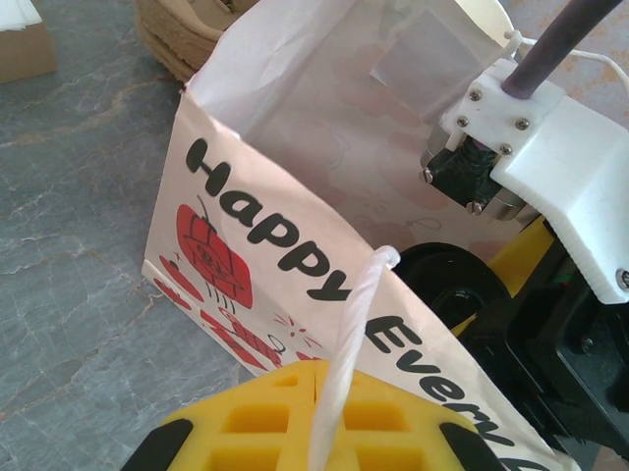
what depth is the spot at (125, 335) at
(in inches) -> 12.0
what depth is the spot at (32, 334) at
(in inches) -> 11.0
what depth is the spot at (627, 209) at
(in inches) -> 4.8
